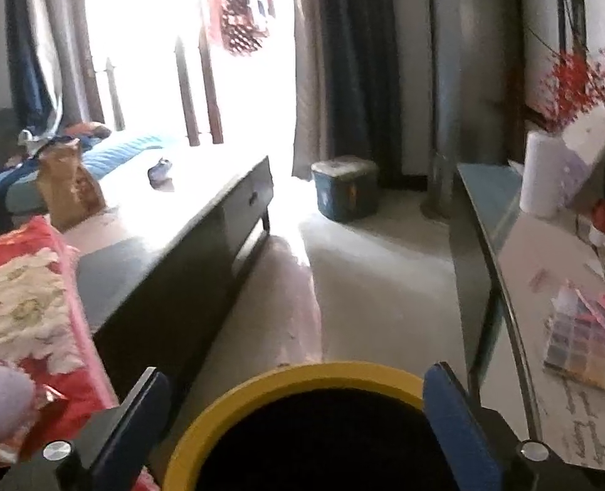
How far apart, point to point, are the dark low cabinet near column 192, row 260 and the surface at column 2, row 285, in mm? Straight line: 544 mm.
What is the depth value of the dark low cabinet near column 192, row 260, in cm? It's 97.4 cm away.
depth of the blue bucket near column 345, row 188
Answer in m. About 1.781 m.
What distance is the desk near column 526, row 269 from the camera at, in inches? Depth: 24.5 in.
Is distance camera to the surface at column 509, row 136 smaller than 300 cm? yes
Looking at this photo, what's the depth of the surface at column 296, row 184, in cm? Maybe 228.8 cm.
